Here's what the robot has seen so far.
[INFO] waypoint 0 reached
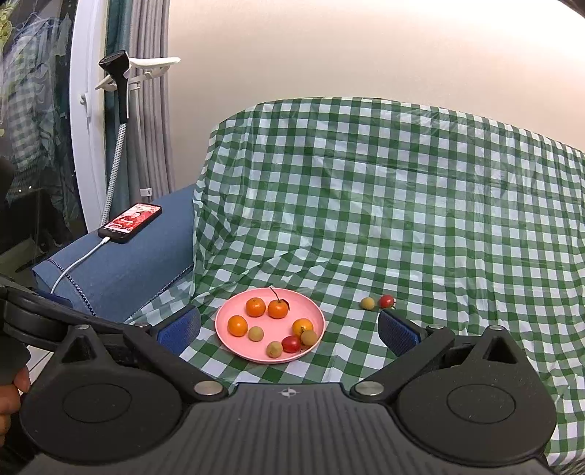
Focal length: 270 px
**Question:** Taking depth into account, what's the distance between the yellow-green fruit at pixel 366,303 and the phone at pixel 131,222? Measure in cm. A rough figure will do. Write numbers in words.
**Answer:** Fifty-one centimetres.

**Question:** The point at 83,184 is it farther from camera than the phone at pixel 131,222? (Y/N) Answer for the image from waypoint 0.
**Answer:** Y.

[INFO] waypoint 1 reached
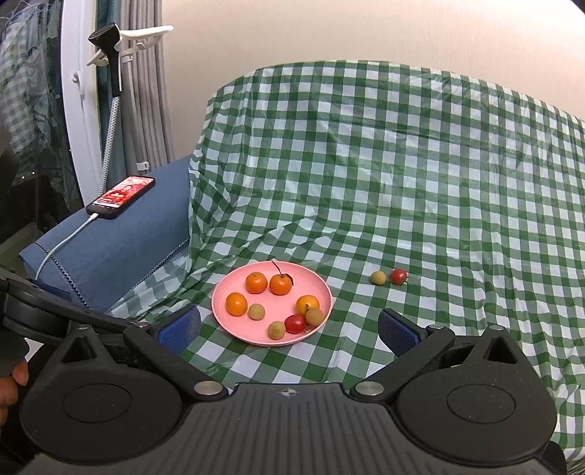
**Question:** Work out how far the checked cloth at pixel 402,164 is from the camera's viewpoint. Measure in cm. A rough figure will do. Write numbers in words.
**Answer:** Sixty-four centimetres.

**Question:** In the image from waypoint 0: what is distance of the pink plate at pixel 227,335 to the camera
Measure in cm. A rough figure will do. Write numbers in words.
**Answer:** Forty-six centimetres.

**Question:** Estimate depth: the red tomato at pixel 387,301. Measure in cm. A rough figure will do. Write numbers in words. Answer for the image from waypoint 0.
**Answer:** Fifty-three centimetres.

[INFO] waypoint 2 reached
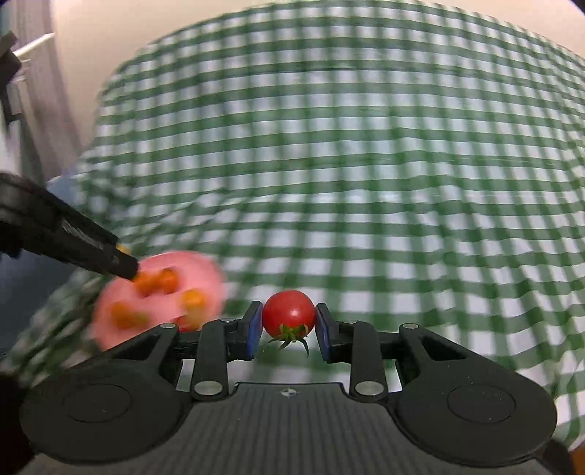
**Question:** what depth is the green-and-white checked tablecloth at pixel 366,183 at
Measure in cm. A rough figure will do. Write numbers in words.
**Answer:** Fifty centimetres.

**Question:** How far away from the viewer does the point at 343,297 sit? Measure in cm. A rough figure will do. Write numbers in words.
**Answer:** Thirty-three centimetres.

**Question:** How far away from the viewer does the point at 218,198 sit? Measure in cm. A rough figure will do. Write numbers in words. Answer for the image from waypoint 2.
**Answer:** Fifty-six centimetres.

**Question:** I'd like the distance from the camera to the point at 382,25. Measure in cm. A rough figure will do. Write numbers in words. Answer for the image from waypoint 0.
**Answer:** Sixty-six centimetres.

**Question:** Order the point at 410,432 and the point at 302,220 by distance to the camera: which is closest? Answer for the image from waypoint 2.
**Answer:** The point at 410,432.

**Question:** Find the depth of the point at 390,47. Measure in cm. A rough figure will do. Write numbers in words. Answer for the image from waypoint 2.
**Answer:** Forty-six centimetres.

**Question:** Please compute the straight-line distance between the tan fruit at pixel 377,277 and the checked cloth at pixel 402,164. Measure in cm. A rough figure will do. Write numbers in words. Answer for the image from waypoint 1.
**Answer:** Thirty-three centimetres.

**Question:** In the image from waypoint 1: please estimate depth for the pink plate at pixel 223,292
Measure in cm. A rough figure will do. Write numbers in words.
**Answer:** Forty-six centimetres.

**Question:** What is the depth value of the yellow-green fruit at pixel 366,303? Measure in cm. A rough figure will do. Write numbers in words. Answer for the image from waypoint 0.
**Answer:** Fifty-four centimetres.

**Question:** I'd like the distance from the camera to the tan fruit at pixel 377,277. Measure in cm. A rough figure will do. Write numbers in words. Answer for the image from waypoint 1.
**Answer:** Fifty centimetres.

